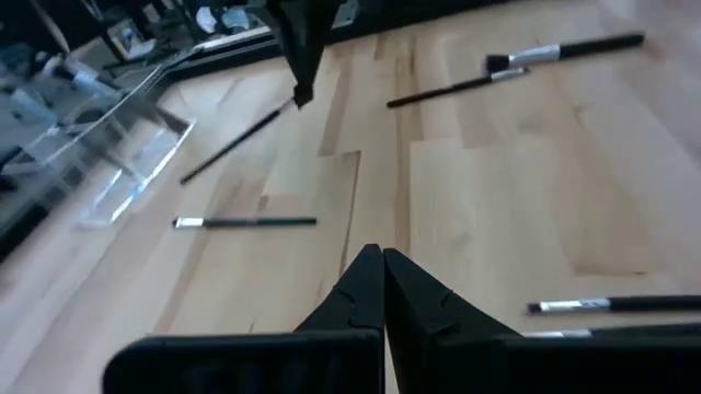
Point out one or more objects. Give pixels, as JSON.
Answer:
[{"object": "clear holder", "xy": [121, 142]}]

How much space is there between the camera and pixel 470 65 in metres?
0.38

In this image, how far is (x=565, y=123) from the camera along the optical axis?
27.7 cm

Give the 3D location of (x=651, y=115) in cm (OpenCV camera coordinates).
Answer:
(21.9, -6.2, 25.8)

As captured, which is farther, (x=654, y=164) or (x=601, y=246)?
(x=654, y=164)

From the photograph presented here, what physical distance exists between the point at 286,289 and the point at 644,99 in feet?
1.00

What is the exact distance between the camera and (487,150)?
0.28 metres

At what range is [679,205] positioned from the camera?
203mm

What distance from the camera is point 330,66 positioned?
473 millimetres

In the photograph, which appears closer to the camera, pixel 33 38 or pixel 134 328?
pixel 134 328

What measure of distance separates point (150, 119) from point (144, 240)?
0.535ft

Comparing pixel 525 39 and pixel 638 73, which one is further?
pixel 525 39

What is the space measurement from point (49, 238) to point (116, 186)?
3.09 inches

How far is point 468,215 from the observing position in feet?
0.78

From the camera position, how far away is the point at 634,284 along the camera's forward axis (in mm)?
179

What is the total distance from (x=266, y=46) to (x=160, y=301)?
0.43 m

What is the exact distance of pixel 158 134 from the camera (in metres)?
0.41

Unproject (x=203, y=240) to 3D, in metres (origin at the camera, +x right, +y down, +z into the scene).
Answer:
(-0.124, 0.033, 0.292)
